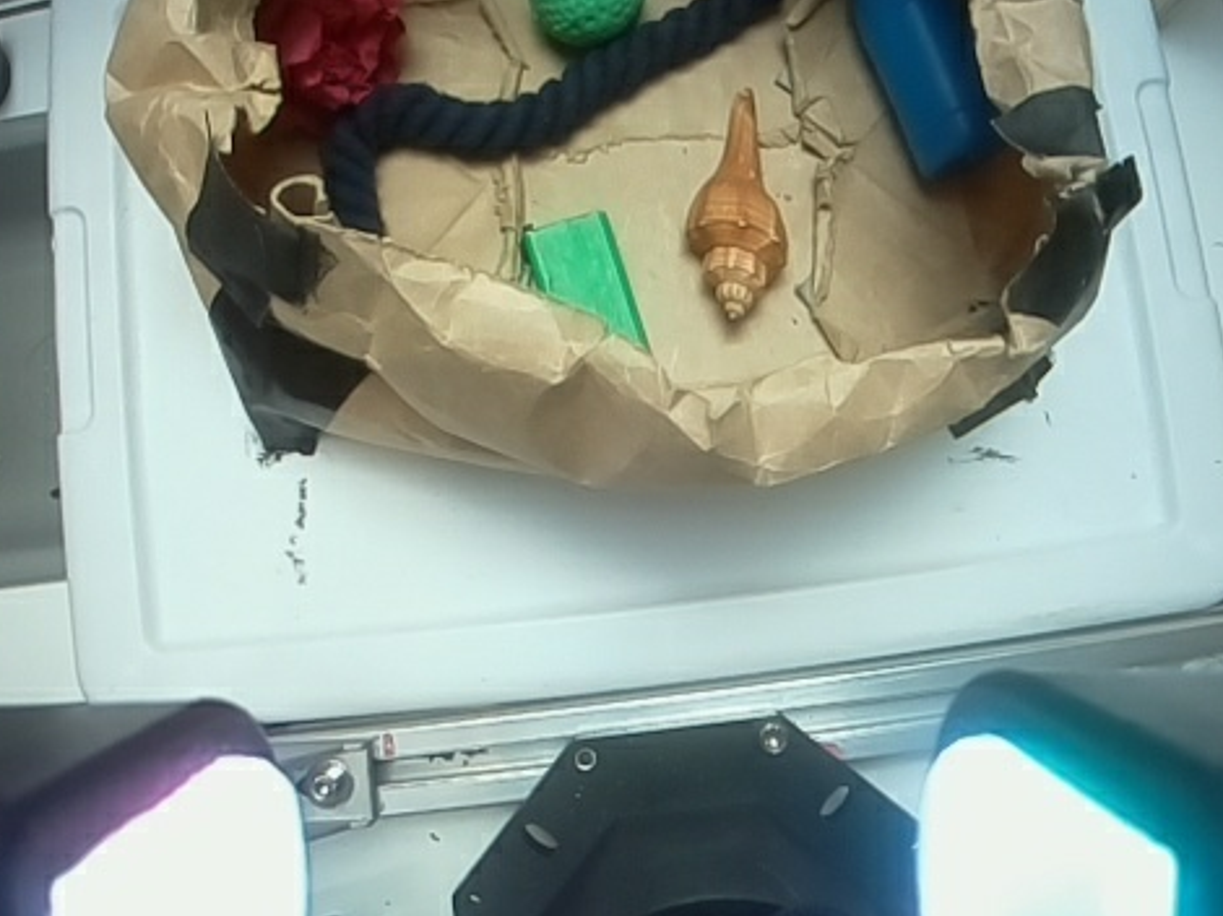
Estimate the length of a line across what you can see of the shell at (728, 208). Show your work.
Real span ≈ 2.6 cm
Edge pixels: (688, 218), (774, 197)
Span in pixels = sqrt((774 - 688)^2 + (218 - 197)^2) = 89 px
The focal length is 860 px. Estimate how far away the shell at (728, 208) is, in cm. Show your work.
Depth = focal length * real span / span in pixels = 860 * 2.6 / 89 = 25.1 cm
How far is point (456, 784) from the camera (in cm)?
27.1
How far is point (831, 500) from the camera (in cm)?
26.8
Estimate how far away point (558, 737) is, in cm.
26.8
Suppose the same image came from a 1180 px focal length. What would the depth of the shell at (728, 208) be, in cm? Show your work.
Depth = focal length * real span / span in pixels = 1180 * 2.6 / 89 = 34.5 cm
